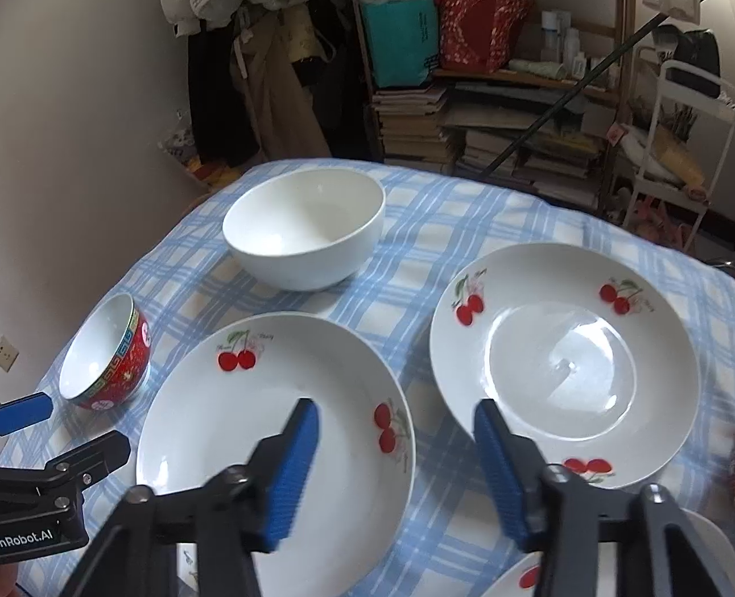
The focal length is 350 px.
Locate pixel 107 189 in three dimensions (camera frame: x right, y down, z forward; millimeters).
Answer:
(-827, -353, 847)

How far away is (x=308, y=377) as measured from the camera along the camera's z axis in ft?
0.742

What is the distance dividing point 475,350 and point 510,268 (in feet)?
0.237

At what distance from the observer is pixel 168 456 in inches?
7.68

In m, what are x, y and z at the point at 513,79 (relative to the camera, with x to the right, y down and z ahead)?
(0.341, -0.542, 0.684)

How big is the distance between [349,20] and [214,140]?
21.70 inches

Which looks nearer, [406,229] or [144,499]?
[144,499]

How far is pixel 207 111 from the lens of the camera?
834 mm

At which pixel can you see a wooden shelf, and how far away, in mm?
[517, 78], 674 mm

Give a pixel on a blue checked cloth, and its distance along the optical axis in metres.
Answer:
[512, 211], 0.313 metres

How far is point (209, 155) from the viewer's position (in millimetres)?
933

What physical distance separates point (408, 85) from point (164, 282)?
2.544 ft

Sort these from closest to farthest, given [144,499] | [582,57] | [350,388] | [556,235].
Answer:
[144,499], [350,388], [556,235], [582,57]

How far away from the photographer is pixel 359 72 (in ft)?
2.956

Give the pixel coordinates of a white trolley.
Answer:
(682, 126)

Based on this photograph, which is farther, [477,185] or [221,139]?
[221,139]

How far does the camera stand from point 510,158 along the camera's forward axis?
858 millimetres

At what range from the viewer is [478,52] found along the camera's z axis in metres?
0.666

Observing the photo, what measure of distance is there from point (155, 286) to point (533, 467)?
0.397m

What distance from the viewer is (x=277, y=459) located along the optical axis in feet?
0.276
